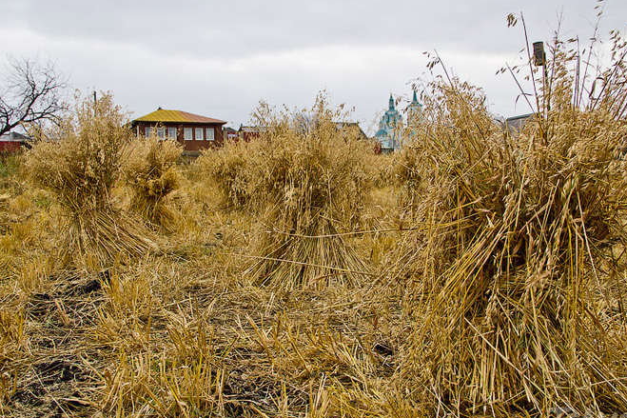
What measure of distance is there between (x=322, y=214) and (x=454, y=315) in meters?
2.31

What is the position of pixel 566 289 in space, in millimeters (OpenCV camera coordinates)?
(952, 304, 1571)

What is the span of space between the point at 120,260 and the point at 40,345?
1.78 m

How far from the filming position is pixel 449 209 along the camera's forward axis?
1.77m

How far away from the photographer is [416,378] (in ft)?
5.93

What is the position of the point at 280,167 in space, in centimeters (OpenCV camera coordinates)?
(-31, -39, 408)

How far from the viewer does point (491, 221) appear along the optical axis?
1.56 meters

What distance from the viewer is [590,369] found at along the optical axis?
1.69 m

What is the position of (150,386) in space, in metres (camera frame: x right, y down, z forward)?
(-0.77, 0.85, 2.10)

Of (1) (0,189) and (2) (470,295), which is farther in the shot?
(1) (0,189)

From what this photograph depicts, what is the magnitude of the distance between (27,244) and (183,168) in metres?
12.1

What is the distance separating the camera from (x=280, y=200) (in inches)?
158

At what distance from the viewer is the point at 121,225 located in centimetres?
478

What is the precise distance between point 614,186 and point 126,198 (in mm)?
6171

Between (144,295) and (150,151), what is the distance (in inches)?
147

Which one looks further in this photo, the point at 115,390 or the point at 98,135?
the point at 98,135

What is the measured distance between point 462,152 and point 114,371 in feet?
6.63

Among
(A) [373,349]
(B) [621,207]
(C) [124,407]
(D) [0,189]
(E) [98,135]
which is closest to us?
(B) [621,207]

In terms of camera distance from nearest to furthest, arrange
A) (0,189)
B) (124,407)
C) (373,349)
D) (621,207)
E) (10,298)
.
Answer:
(621,207) < (124,407) < (373,349) < (10,298) < (0,189)

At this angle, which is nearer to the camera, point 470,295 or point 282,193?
point 470,295

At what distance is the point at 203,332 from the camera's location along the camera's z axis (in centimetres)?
240

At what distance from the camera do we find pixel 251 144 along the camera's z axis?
203 inches

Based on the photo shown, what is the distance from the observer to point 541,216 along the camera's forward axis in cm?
164
